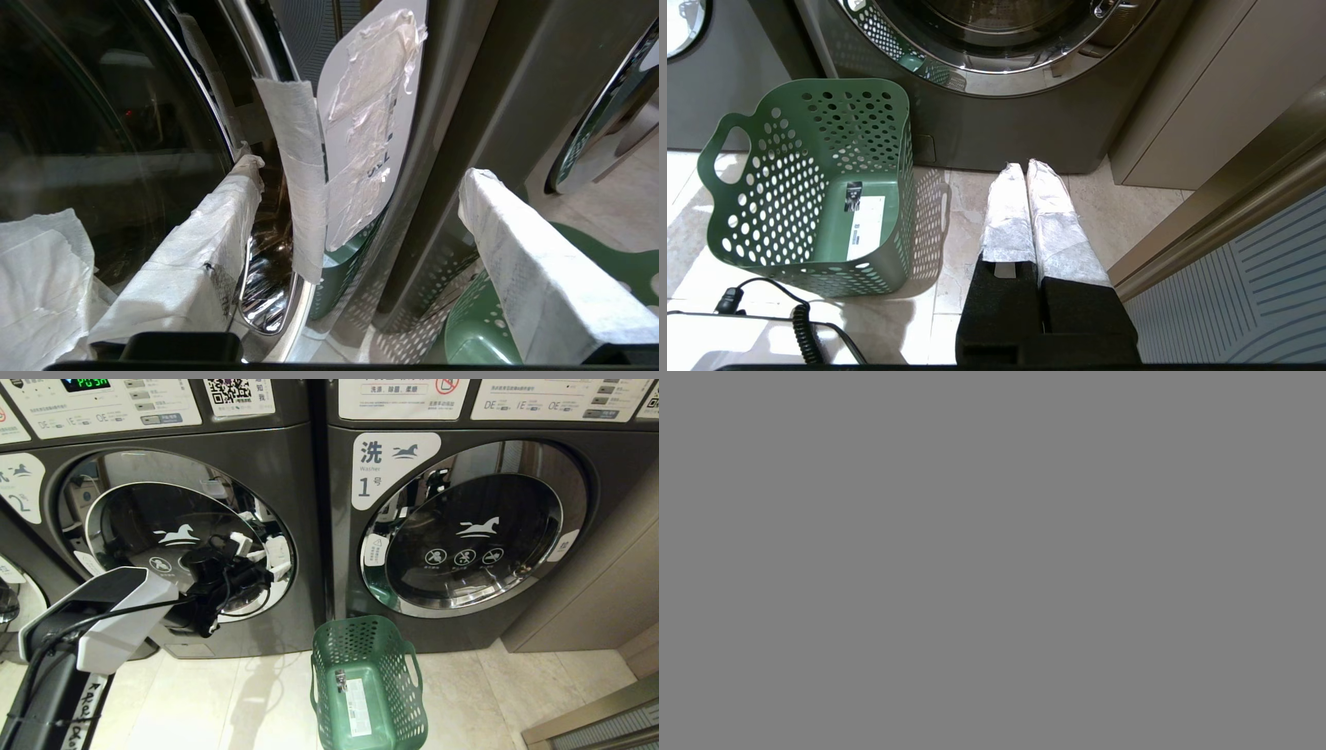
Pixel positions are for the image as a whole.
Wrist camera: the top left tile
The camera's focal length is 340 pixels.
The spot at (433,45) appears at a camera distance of 17.8 cm.
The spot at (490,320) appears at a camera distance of 54.5 cm.
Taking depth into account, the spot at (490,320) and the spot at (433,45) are 51.1 cm apart.
